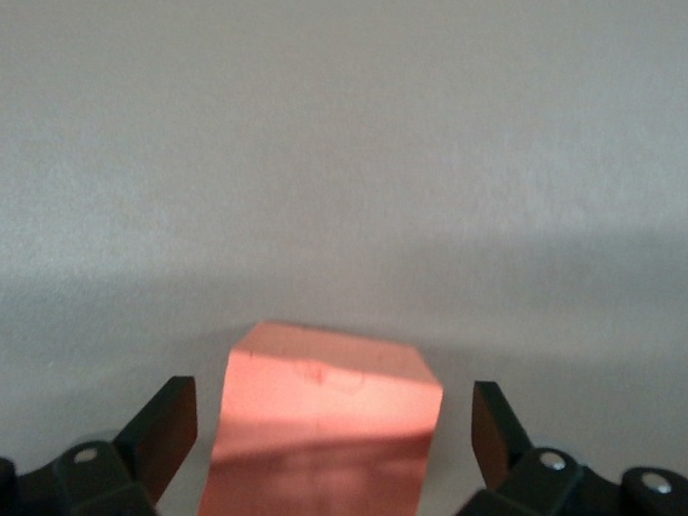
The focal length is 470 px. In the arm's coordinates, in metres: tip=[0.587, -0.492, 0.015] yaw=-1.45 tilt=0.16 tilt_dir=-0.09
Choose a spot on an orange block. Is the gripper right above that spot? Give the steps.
Orange block: pixel (326, 425)
Where the gripper would land: (335, 407)
Error right in the image ≈ -0.001 m
Error up in the image ≈ 0.007 m, after correcting for the viewing angle (in raw pixels, the point is below the landing spot)
Image right, in the arm's axes = (cos(yaw), sin(yaw)) = (cos(-1.45), sin(-1.45)) = (0.121, -0.993)
Image up, in the arm's axes = (-sin(yaw), cos(yaw)) = (0.993, 0.121)
Move = error right · image right + error up · image up = -0.001 · (0.121, -0.993) + 0.007 · (0.993, 0.121) = (0.007, 0.002) m
New position = tip + move = (0.587, -0.492) + (0.007, 0.002) = (0.594, -0.490) m
Length of the move = √(0.007² + 0.002²) = 0.007 m
Lined up (within 0.02 m)? 0.007 < 0.02, so yes
